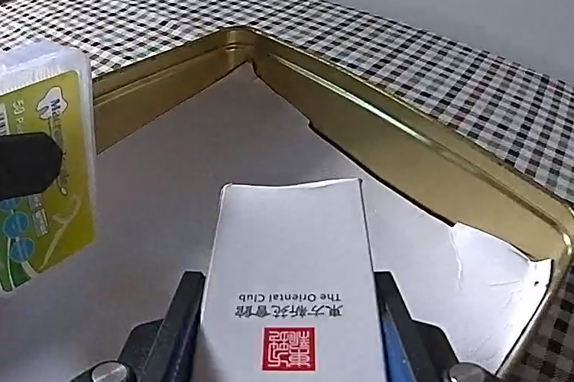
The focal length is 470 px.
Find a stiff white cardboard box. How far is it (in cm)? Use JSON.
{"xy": [288, 356], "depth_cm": 9.3}
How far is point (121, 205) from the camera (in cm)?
19.6
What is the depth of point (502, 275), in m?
0.172
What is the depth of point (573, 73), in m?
0.332
